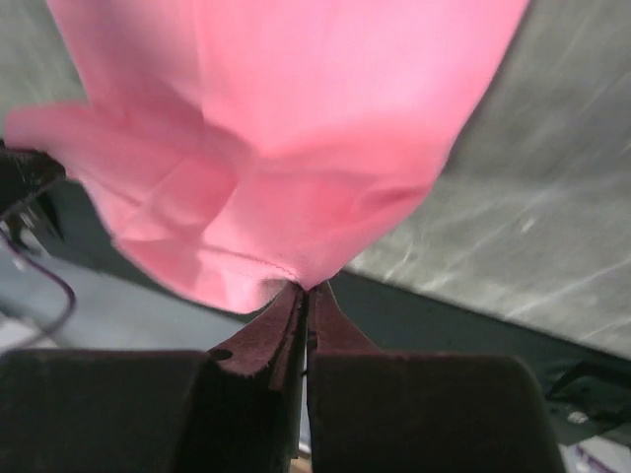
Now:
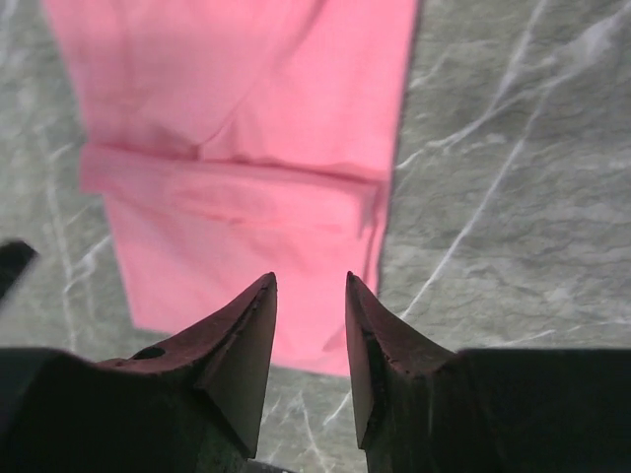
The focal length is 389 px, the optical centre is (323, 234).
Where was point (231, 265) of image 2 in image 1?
out of view
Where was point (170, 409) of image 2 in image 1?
on the gripper
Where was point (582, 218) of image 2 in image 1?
out of view
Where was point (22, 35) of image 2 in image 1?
out of view
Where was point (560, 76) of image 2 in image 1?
out of view
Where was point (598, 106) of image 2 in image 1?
out of view
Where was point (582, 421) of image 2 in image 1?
on the gripper
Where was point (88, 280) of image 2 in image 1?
out of view
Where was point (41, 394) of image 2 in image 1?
on the gripper
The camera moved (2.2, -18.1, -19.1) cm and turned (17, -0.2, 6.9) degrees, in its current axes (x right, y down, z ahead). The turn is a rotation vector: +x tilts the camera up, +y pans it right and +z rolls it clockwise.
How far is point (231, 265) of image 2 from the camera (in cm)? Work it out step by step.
In image 1: out of view, so can't triangulate
Depth by eye ≈ 29.4 cm
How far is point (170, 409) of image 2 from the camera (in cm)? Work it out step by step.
In image 1: it moves with the camera, so can't triangulate
Depth by eye ≈ 5.2 cm
